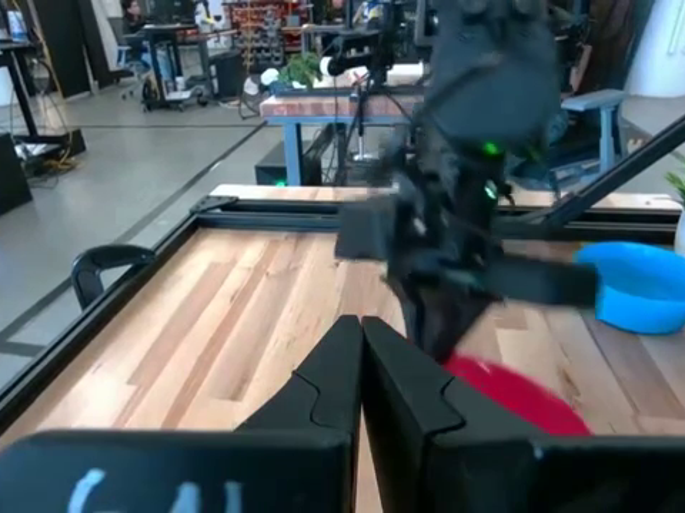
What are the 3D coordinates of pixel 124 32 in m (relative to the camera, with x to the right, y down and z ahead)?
(-2.299, -2.372, 4.775)

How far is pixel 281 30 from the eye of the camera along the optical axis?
4520 mm

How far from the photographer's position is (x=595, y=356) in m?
0.436

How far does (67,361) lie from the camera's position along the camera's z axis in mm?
448

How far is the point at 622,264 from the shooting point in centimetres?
52.2

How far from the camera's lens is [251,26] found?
15.104ft

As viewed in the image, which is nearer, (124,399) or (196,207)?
(124,399)

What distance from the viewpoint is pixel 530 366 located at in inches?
16.86

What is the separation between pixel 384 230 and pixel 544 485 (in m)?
0.229

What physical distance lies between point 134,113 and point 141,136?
0.897m

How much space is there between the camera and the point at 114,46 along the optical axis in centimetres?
483.3

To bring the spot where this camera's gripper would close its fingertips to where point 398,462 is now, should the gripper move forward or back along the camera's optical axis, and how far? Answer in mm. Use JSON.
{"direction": "back", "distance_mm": 36}

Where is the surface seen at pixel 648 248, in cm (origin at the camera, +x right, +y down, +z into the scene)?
(33.3, -0.8, 51.3)

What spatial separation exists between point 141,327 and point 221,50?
5.013 m

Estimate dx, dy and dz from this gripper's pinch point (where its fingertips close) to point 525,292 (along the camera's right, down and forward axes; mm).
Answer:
(93, -1, 143)

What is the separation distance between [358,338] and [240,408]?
33.7cm

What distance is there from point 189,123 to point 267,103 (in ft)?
12.058

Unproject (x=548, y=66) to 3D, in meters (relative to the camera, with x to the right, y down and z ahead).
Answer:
(0.100, -0.092, 0.227)

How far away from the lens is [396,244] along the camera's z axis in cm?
26.9

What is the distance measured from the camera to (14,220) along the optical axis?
2.912m

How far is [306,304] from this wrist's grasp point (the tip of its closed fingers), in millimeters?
423

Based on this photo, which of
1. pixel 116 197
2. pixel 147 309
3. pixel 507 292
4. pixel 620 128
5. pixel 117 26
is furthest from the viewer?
pixel 117 26

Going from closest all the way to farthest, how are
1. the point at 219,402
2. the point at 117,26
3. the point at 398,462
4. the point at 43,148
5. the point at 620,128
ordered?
the point at 398,462
the point at 219,402
the point at 620,128
the point at 43,148
the point at 117,26

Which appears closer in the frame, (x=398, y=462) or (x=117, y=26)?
(x=398, y=462)

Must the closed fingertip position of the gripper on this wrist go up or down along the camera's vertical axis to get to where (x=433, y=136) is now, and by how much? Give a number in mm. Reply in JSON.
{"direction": "up", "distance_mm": 82}

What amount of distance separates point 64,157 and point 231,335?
4.049 meters

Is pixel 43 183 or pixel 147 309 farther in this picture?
pixel 43 183
